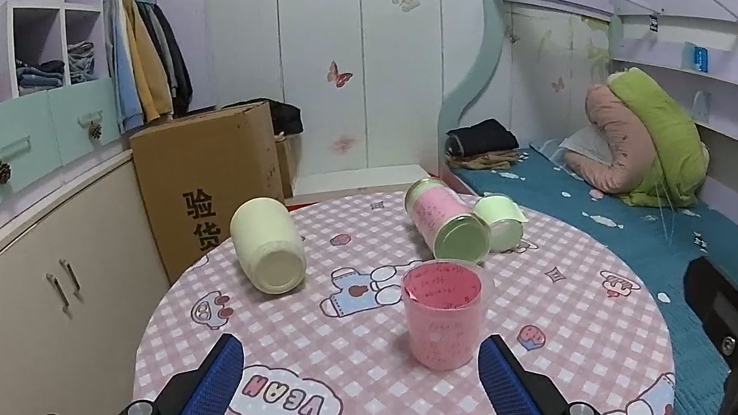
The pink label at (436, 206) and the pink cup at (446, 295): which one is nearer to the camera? The pink cup, I think.
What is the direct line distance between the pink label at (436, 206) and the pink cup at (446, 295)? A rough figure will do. The distance is about 14 centimetres.
